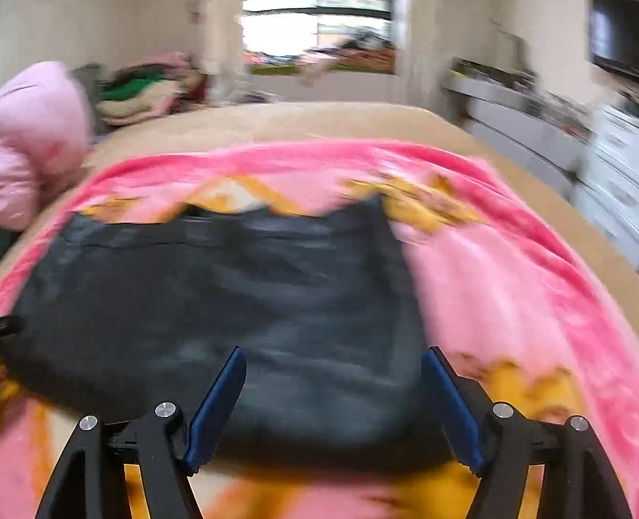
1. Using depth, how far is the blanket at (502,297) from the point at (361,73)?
About 275.6 centimeters
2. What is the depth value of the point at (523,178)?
About 56.3 centimeters
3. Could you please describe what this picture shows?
A two-fingered gripper is in front of a black, leather-like item lying on a pink and yellow blanket on a bed, with a window, piled fabrics and drawers in the background.
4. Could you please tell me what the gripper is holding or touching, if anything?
The gripper's jaws are open and do not appear to be holding anything.
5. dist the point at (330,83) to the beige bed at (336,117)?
About 176.9 centimeters
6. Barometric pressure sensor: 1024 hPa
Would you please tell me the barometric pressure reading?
1024 hPa
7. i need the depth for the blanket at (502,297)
About 24.4 centimeters
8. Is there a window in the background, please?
Yes, there is.
